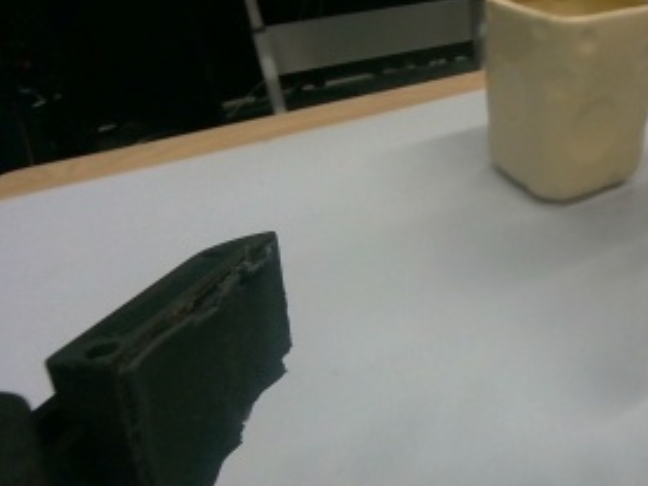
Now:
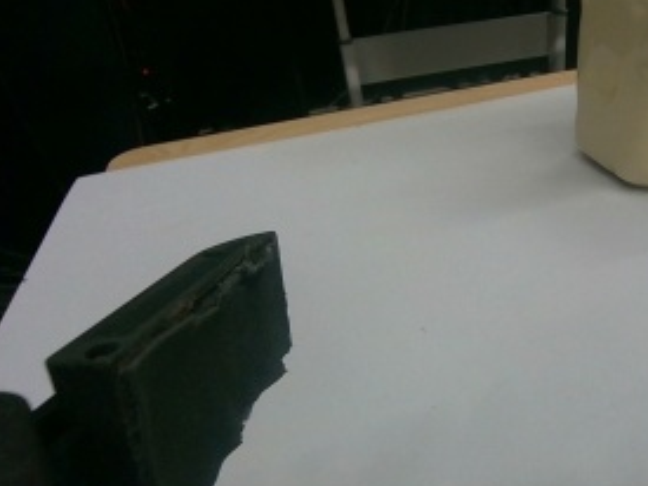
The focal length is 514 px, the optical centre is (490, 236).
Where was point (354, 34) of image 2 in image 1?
[267, 21]
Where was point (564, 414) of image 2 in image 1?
[477, 452]
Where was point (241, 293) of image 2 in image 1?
on the gripper
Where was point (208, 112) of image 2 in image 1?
[108, 107]
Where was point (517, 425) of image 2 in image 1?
[431, 470]
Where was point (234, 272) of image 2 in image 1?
on the gripper
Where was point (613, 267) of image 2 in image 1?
[526, 290]
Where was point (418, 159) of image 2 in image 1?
[330, 177]
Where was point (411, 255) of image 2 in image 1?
[323, 289]
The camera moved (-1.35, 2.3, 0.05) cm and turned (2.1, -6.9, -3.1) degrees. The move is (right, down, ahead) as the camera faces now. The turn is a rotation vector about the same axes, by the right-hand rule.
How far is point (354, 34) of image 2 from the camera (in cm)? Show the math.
Match in image 1: (267, 21)
Lens distortion: small
With the camera's turn undone = (267, 21) rotated by (-2.1, 6.9, 3.1) degrees = (350, 42)
Parallax in y = 42 - 34 = 8 px, too small to triangulate
Depth by eye ≈ 164.5 cm
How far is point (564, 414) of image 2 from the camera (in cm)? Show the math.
Match in image 1: (477, 452)
Lens distortion: small
With the camera's turn undone = (477, 452) rotated by (-2.1, 6.9, 3.1) degrees = (527, 476)
Parallax in y = 476 - 414 = 62 px
Pixels from centre = 476 - 236 = 240 px
Depth = (focal length * move down - pixels from centre * move ahead) / parallax = (514 * 2.3 - 240 * 0.05) / 62 = (1182.2 - 12) / 62 = 1170.2 / 62 = 18.9 cm
